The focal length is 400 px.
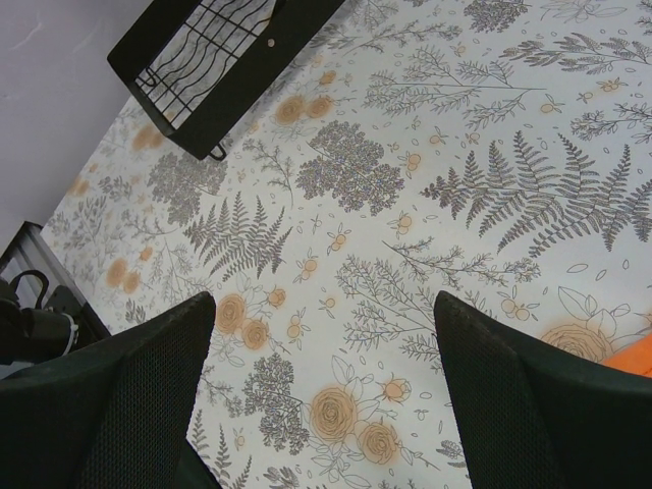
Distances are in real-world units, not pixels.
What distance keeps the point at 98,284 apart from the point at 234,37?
38.2 centimetres

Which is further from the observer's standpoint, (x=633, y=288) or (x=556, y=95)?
(x=556, y=95)

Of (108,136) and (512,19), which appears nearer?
(512,19)

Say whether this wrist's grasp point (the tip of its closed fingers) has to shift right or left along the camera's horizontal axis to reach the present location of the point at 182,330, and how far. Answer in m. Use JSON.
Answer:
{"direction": "left", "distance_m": 0.041}

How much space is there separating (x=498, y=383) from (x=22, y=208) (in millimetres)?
814

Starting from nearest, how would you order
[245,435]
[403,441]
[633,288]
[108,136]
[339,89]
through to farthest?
[633,288] < [403,441] < [245,435] < [339,89] < [108,136]

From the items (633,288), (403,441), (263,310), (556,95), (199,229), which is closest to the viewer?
(633,288)

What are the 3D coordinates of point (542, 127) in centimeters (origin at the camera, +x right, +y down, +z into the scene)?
(16.6, -9.3, 30.4)

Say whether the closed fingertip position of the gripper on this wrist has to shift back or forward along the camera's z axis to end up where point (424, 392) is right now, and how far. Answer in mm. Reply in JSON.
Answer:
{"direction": "forward", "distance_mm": 130}

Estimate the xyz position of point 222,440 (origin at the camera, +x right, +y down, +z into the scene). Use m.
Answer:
(-0.090, 0.167, 0.346)

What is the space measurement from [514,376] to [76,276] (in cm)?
61.3

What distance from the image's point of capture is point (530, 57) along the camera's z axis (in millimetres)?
330

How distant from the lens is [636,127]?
0.892ft

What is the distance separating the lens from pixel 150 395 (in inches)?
3.79

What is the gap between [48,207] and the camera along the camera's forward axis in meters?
0.700

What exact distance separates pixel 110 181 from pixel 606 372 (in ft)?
2.180

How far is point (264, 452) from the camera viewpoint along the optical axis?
32.3 centimetres

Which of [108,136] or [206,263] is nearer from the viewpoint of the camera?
[206,263]

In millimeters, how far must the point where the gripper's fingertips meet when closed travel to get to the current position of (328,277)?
203

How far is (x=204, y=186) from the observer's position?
1.588ft

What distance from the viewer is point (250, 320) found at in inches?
14.87

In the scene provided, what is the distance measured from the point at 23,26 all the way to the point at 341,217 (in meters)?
0.584

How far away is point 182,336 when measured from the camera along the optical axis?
117 millimetres

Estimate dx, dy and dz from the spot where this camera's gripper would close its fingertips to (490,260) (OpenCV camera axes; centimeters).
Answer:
(12.0, -1.1, 14.0)

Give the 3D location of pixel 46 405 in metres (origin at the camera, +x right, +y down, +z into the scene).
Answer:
(-0.043, 0.024, 0.061)

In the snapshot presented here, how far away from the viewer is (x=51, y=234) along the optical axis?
2.101 ft

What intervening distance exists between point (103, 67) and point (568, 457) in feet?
2.651
